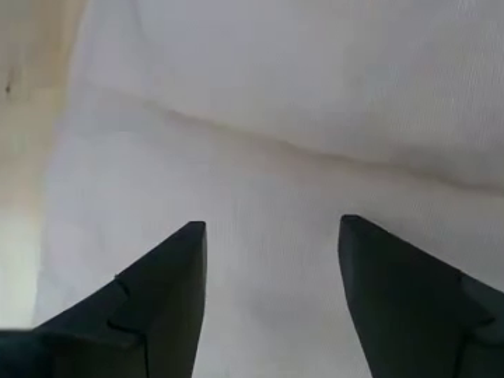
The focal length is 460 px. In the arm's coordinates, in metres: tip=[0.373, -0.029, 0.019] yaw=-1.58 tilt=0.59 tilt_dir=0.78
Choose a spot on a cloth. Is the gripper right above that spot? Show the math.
Cloth: at (396, 66)
Where the gripper would land: (306, 235)
Offset right in the image ≈ 0.026 m
Offset up in the image ≈ 0.046 m
Image right, in the arm's axes = (cos(yaw), sin(yaw)) = (cos(-1.58), sin(-1.58)) = (-0.009, -1.000)
Image up, in the arm's axes = (-sin(yaw), cos(yaw)) = (1.000, -0.009)
Move = offset right * image right + offset up * image up = 0.026 * (-0.009, -1.000) + 0.046 * (1.000, -0.009) = (0.046, -0.026) m
Goal = tip + move = (0.373, -0.029) + (0.046, -0.026) = (0.419, -0.055) m
Distance to move = sqrt(0.046^2 + (-0.026)^2) = 0.053 m
Lined up (within 0.02 m)? 0.053 >= 0.02, so no
